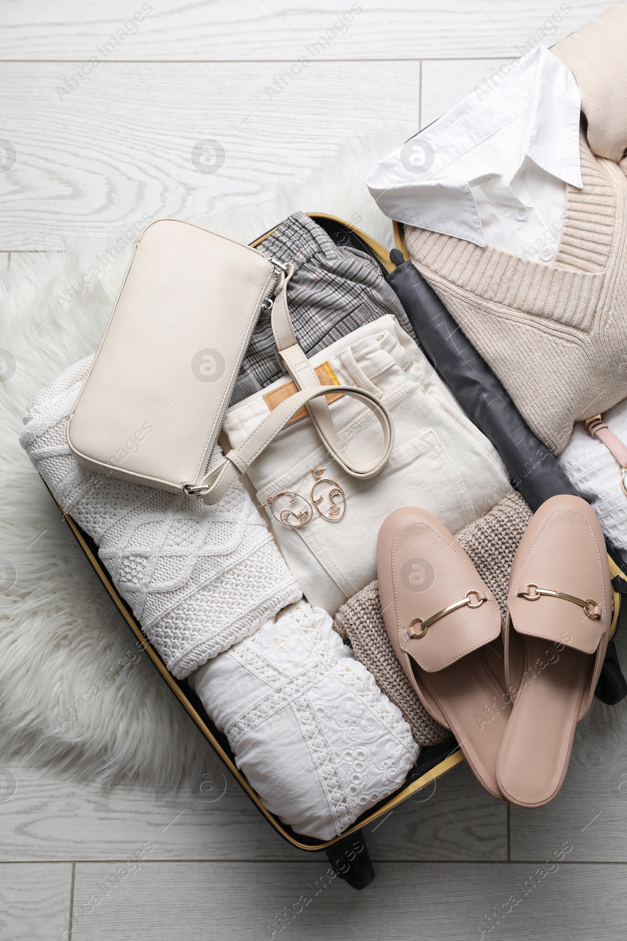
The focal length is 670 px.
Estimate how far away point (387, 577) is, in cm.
58.5
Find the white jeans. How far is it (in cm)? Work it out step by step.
Location: (407, 478)
Edges: (289, 565), (438, 379)
Span in the image = √((438 − 289)² + (565 − 379)²) = 238 px
Physical span ≈ 21.2 cm
Distance from the camera = focal length × physical span / span in the image = 670 × 21.2 / 238 = 59.7 cm
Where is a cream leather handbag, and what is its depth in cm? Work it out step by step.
Location: (194, 366)
Edges: (165, 487), (222, 236)
Span in the image = √((222 − 165)² + (487 − 236)²) = 257 px
Physical span ≈ 20.9 cm
Distance from the camera = focal length × physical span / span in the image = 670 × 20.9 / 257 = 54.5 cm
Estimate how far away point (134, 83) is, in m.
0.739
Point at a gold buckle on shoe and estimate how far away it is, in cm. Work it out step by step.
Location: (539, 591)
Edges: (517, 588), (602, 610)
Span in the image = √((602 − 517)² + (610 − 588)²) = 88 px
Physical span ≈ 7.4 cm
Distance from the camera = focal length × physical span / span in the image = 670 × 7.4 / 88 = 56.3 cm
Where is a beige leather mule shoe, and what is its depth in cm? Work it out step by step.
Location: (553, 645)
Edges: (530, 807), (573, 499)
Span in the image = √((573 − 530)² + (807 − 499)²) = 311 px
Physical span ≈ 26.6 cm
Distance from the camera = focal length × physical span / span in the image = 670 × 26.6 / 311 = 57.3 cm
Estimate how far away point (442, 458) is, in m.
0.601
